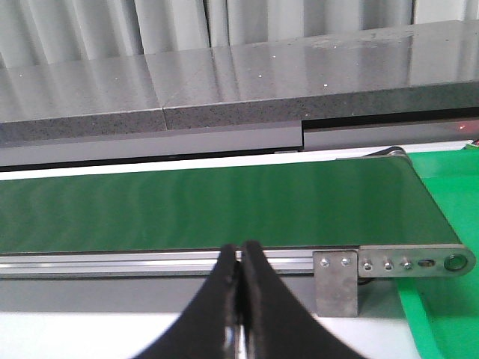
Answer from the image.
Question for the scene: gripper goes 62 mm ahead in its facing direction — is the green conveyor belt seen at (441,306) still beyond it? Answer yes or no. Yes
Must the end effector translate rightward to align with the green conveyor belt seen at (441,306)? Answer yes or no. Yes
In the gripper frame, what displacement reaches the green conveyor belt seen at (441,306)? Right by 166 mm, down by 142 mm, forward by 152 mm
